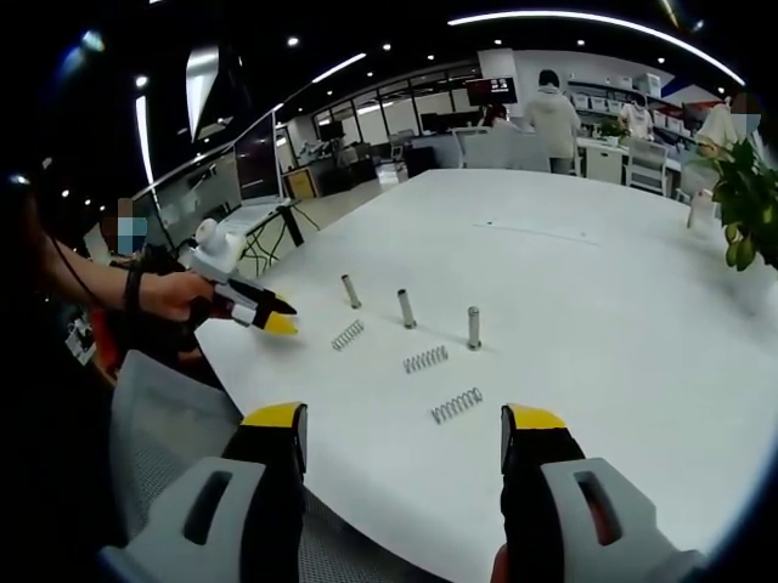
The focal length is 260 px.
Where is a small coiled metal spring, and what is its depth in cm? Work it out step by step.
Position in the image: (347, 337)
Edges: (334, 348), (363, 322)
Apparent size = sqrt((363 - 334)**2 + (348 - 322)**2) = 39 px
Physical size ~ 5.6 cm
Distance = focal length * physical size / apparent size = 260 * 5.6 / 39 = 37.3 cm
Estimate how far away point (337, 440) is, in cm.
23.3
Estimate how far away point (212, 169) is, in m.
4.224
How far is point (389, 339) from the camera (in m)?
0.336
